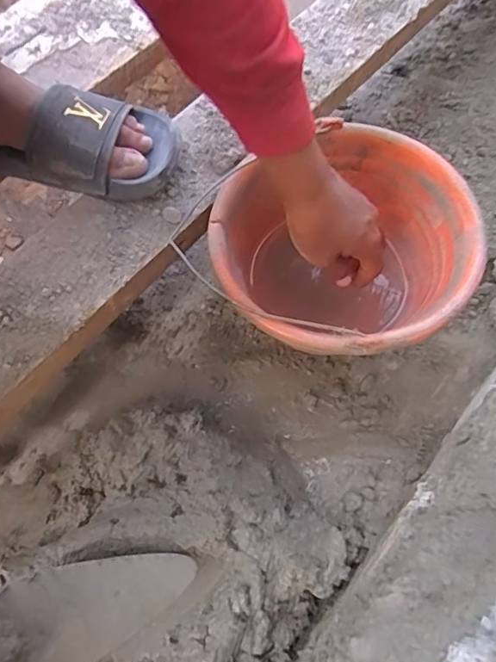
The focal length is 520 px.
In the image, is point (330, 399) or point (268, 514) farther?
point (330, 399)

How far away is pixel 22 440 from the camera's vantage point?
1.851 ft

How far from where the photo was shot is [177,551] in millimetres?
467

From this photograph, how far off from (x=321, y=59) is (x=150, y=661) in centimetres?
61.0

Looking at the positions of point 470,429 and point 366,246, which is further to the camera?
point 366,246

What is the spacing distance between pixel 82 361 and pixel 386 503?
0.36m

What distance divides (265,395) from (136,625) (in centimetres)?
25.0

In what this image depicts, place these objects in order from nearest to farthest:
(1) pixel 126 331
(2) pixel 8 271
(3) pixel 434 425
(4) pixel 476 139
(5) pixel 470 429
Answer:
(5) pixel 470 429, (2) pixel 8 271, (3) pixel 434 425, (1) pixel 126 331, (4) pixel 476 139

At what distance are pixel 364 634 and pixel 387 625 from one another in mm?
18

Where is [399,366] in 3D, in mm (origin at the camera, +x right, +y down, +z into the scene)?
(171, 40, 594)

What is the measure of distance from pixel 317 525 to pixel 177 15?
0.43m

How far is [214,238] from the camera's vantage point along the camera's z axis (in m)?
0.48

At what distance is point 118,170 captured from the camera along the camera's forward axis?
1.534 ft

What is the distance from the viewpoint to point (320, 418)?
566 mm

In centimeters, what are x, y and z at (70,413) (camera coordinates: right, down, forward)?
(-19.9, 9.2, 57.6)

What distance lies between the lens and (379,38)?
579 mm

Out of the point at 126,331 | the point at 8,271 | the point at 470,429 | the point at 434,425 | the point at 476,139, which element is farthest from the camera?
the point at 476,139

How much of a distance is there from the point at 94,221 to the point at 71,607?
1.088ft

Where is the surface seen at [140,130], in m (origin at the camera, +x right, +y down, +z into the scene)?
(-0.104, -0.194, 0.493)

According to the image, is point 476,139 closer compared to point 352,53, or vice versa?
point 352,53

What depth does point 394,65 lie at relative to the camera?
781 mm

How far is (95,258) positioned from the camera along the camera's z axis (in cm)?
46.5

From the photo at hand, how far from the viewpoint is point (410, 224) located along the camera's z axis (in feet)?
1.81
